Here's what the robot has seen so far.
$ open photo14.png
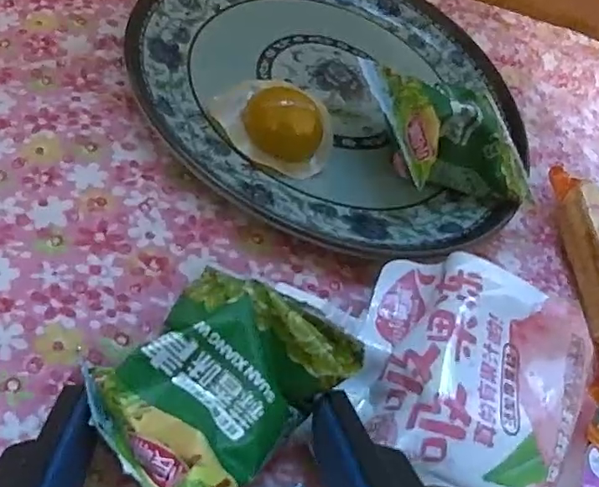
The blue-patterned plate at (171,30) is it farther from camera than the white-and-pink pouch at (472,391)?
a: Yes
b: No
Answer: a
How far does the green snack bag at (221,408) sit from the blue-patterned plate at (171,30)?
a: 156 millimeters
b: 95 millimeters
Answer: a
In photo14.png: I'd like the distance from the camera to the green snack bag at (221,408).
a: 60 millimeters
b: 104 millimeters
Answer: b
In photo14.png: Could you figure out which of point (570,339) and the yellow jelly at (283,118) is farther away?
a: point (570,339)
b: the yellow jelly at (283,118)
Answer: b
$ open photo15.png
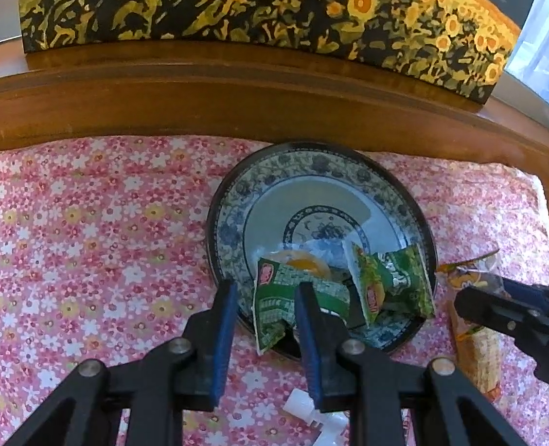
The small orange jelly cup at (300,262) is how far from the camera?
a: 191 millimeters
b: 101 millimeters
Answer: a
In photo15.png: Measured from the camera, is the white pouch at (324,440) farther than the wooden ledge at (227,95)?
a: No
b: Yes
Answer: a
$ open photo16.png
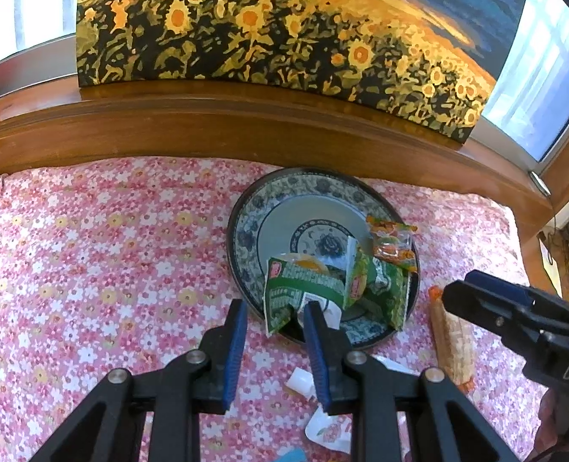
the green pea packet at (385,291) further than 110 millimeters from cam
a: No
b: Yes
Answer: b
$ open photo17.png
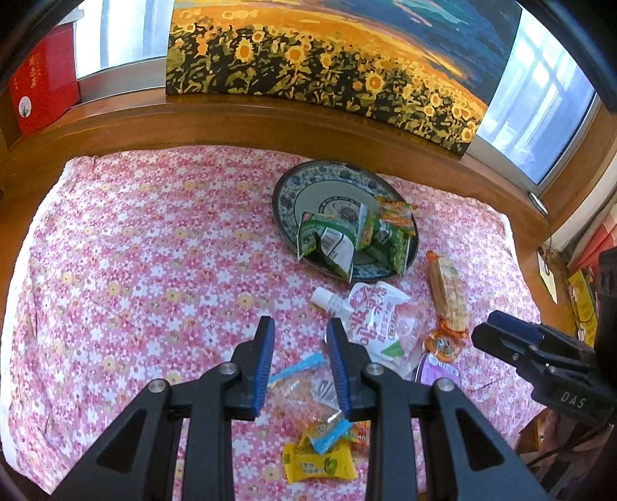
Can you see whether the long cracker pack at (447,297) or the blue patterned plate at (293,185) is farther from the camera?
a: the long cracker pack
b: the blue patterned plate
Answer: b
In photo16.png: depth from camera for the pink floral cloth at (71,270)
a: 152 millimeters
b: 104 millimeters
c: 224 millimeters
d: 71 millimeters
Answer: a
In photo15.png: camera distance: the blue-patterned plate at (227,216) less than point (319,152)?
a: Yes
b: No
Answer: a
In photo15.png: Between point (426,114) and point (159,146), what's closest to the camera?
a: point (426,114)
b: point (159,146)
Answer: b
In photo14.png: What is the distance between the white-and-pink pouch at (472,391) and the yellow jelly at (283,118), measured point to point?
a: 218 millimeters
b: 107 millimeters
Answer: b
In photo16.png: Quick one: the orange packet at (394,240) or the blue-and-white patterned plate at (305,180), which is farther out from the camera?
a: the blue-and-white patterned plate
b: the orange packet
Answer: a
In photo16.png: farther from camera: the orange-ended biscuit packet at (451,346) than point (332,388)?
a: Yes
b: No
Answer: a
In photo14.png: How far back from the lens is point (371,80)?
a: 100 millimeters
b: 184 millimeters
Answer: b
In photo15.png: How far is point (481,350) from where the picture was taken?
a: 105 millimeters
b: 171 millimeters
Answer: b
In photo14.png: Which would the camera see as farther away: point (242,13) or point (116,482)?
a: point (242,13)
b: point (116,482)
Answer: a
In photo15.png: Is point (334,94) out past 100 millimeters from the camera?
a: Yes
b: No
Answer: a
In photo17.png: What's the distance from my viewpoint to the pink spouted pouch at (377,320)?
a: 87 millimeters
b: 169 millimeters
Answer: b
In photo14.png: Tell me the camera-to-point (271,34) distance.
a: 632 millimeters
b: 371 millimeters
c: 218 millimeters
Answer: c
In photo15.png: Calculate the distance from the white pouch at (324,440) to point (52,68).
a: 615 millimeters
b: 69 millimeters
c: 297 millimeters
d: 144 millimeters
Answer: c
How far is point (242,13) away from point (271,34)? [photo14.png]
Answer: 17 millimeters
